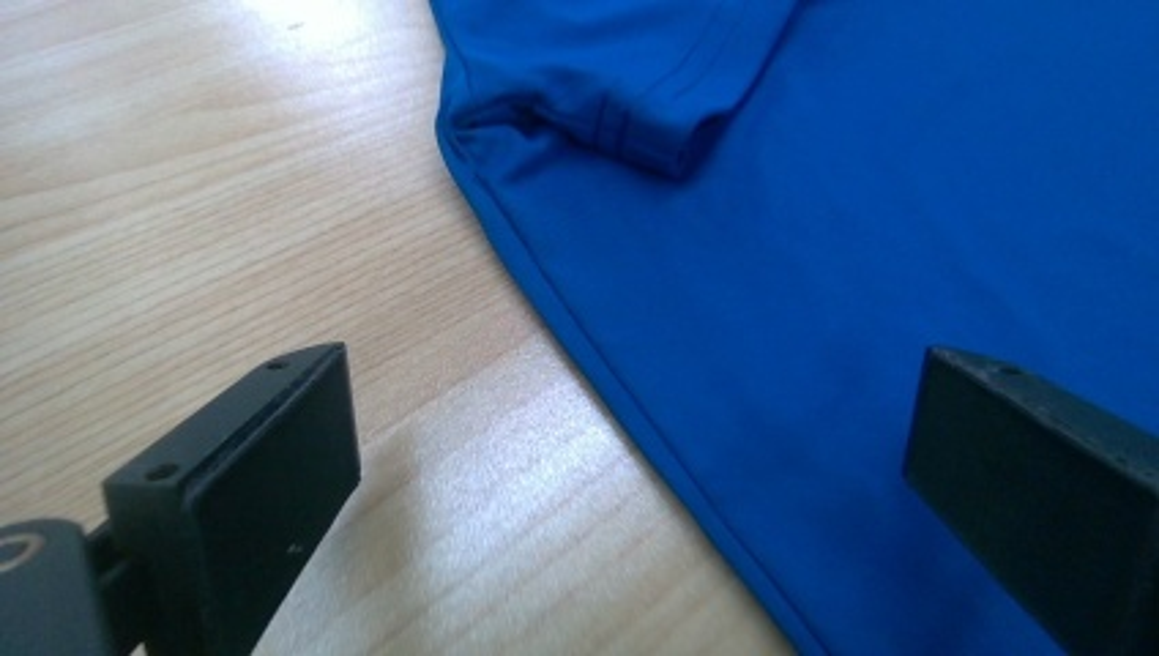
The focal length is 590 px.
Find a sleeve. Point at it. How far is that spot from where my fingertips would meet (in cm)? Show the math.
Where the fingertips would meet: at (633, 362), depth ≈ 11.2 cm
Sleeve: at (630, 72), depth ≈ 14.5 cm
Forward = object depth − fingertip depth = 14.5 − 11.2 = 3.3 cm
Right of the fingertips ≈ 0.3 cm
Down from the fingertips ≈ -6.9 cm
Straight-line distance = √(forward² + right² + down²) = √(3.3² + 0.3² + (-6.9)²) = 7.7 cm
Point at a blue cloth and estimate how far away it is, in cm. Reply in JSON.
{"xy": [802, 189], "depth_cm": 13.6}
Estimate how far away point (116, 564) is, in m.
0.06
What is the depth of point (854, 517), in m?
0.10
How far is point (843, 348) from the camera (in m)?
0.12
